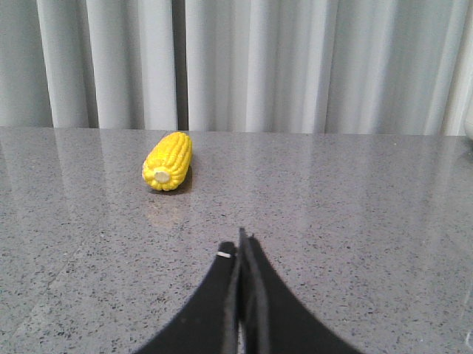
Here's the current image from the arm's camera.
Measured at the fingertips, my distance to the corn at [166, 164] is 31.2 centimetres.
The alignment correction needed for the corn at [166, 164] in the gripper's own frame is 8.2 centimetres left and 7.0 centimetres down.
